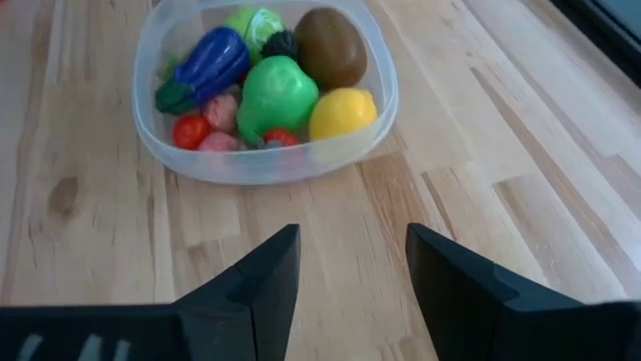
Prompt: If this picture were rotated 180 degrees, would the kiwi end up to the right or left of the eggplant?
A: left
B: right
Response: A

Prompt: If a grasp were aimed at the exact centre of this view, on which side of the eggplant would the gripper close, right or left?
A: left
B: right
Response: B

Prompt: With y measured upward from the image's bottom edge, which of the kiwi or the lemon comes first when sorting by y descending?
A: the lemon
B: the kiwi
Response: B

